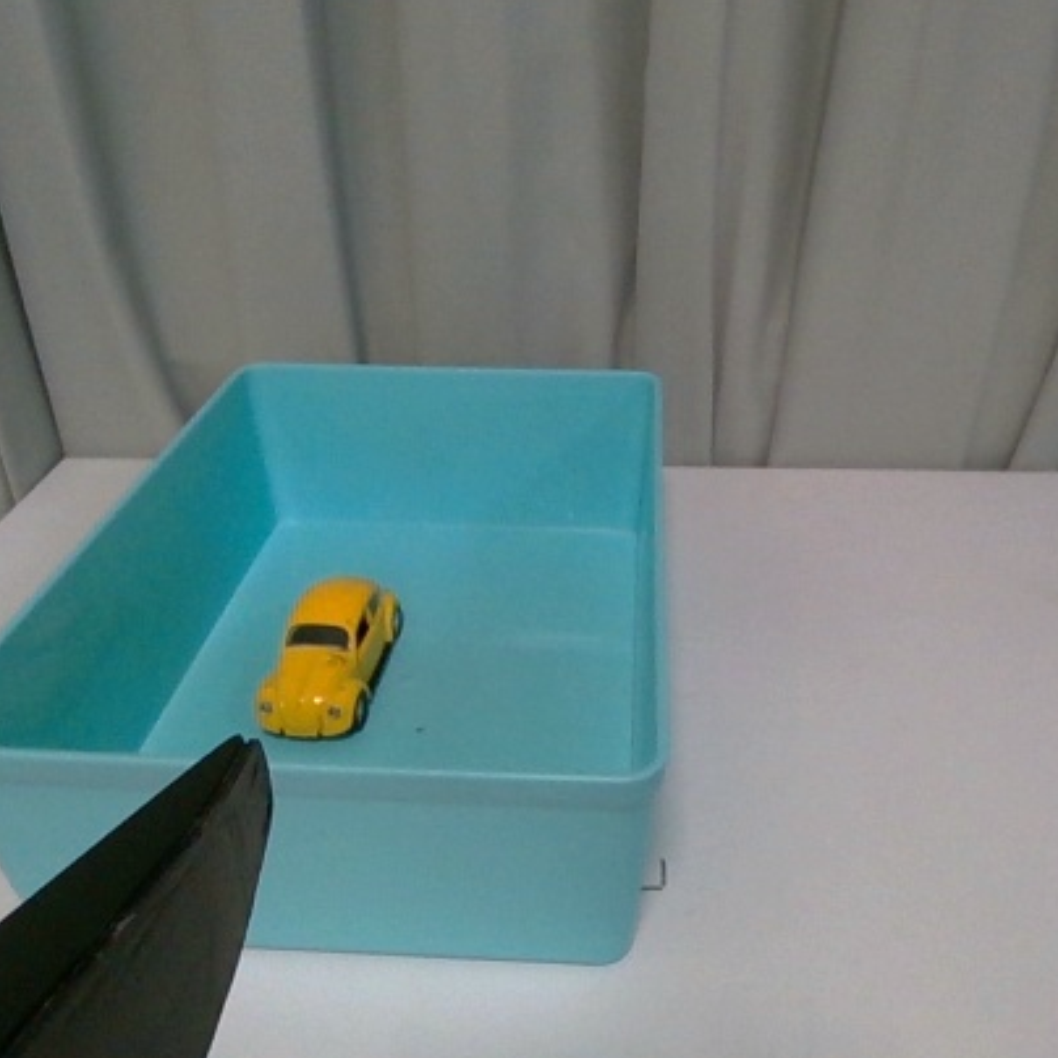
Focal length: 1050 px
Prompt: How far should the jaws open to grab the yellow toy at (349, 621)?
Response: 43 millimeters

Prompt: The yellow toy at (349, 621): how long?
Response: 79 millimeters

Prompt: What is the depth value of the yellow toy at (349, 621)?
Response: 466 millimeters

